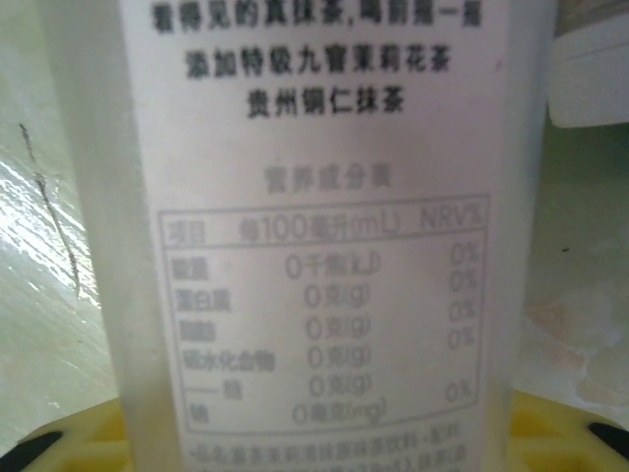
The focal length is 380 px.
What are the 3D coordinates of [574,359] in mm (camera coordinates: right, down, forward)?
(79, 38, 117)

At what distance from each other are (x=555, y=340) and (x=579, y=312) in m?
0.011

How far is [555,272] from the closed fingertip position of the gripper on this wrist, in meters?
0.074

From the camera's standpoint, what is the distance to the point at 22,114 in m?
0.084

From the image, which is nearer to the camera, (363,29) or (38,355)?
(363,29)

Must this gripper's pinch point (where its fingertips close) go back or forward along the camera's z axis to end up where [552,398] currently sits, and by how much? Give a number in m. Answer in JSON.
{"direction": "forward", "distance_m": 0.026}

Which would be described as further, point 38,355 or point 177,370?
point 38,355

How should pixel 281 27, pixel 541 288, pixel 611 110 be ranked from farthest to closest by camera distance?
pixel 541 288
pixel 611 110
pixel 281 27

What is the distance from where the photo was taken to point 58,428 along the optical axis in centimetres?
6.6

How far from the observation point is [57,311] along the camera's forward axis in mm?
95

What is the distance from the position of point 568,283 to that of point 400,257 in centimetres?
9.6

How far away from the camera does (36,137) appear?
0.282 ft

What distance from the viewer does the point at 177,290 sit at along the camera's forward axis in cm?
4.1

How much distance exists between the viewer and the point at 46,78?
84mm

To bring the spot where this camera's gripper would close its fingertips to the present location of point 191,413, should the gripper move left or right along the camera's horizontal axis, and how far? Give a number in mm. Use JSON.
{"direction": "left", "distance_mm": 16}

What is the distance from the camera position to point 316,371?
42 millimetres

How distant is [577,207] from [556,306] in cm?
2.9

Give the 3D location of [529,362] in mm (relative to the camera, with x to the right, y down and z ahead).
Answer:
(64, 38, 115)

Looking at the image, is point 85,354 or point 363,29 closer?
point 363,29

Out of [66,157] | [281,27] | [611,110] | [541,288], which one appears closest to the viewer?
[281,27]

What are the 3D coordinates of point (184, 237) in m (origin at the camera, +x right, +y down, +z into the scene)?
(-0.014, 0.000, 0.040)

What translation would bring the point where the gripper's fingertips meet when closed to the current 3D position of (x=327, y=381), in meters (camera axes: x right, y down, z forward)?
(-0.001, -0.021, -0.051)

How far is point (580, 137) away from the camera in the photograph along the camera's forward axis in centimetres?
10.1

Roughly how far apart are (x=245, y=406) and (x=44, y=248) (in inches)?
3.04

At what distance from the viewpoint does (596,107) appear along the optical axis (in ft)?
0.204

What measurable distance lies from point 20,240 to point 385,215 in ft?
0.306
